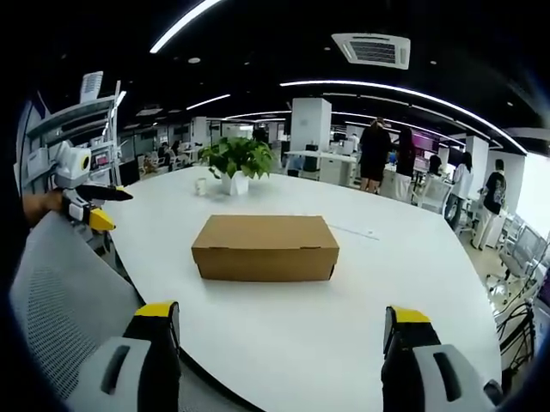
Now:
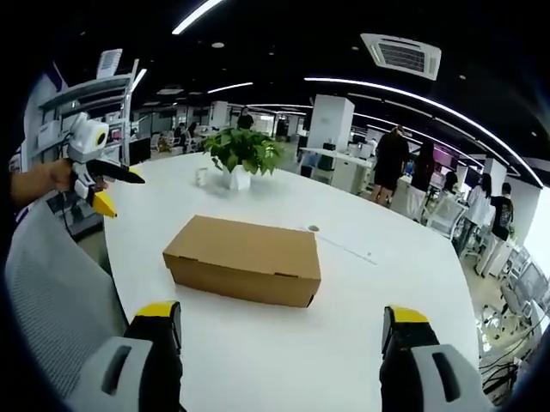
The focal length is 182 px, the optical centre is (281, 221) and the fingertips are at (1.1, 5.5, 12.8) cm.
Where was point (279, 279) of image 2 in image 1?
[304, 253]
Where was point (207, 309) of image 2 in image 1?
[236, 296]
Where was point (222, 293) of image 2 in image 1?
[249, 279]
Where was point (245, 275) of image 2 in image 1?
[272, 256]
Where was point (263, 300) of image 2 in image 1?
[288, 279]
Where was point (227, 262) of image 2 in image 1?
[255, 246]
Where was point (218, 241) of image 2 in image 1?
[242, 231]
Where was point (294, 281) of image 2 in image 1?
[317, 253]
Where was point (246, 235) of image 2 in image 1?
[264, 224]
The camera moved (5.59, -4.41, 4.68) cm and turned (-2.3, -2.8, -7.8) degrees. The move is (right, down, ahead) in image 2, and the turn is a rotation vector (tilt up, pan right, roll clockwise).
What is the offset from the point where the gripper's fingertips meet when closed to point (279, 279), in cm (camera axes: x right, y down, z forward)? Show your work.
Same point in image 1: (304, 253)
Lens distortion: small
With the camera's turn undone = (304, 253) rotated by (2.3, 2.8, 7.8) degrees = (309, 249)
Parallax in x = 309 − 279 = 30 px
Pixels from centre = 309 − 281 = 28 px
Depth = (focal length × move right − pixels from centre × move ahead) / parallax = (182 × 5.59 − 28 × 4.68) / 30 = (1017.38 − 131.04) / 30 = 886.34 / 30 = 29.5 cm
Right of the camera ≈ -0.3 cm
Down from the camera ≈ 9.8 cm
From the fingertips = (right, down, depth) − fingertips = (-0.3, 9.8, 29.5) − (1.1, 5.5, 12.8) = (-1.4, 4.3, 16.7) cm
Would closing now pinch that exact spot? no
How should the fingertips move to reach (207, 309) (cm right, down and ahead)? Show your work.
Same point in image 1: (236, 296)
Lens distortion: too large to triangulate
Depth by eye ≈ 29.9 cm
Right of the camera ≈ -14.2 cm
Down from the camera ≈ 16.9 cm
From the fingertips = (right, down, depth) − fingertips = (-14.2, 16.9, 29.9) − (1.1, 5.5, 12.8) = (-15.3, 11.4, 17.1) cm
Would closing now pinch that exact spot? no
